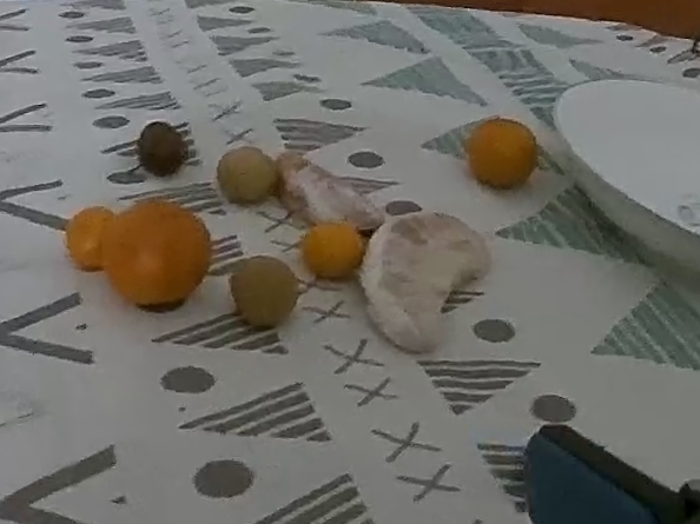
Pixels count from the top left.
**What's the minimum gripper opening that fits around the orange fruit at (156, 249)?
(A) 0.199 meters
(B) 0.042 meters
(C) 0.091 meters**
B

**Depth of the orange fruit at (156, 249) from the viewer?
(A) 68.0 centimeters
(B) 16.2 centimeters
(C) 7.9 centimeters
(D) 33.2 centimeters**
D

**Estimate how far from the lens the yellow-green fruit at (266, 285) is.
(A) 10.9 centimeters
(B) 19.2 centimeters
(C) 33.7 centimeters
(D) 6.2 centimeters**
C

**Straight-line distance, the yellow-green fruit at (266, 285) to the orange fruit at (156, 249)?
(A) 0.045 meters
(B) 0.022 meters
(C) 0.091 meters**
A

